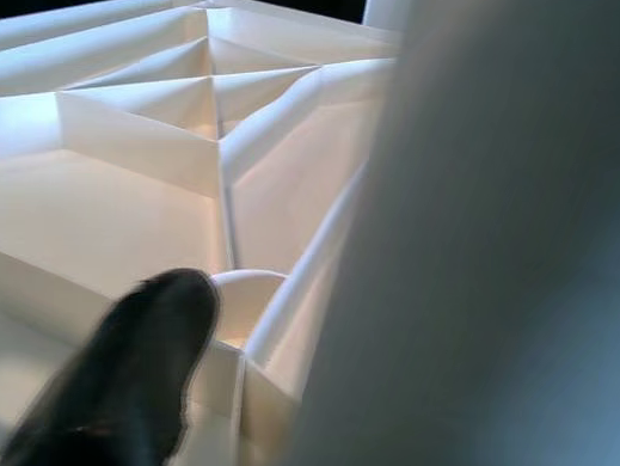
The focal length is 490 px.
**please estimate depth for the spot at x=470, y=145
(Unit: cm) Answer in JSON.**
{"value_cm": 10.4}

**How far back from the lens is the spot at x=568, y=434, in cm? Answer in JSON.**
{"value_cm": 7.3}

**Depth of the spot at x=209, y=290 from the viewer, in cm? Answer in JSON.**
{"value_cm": 9.3}

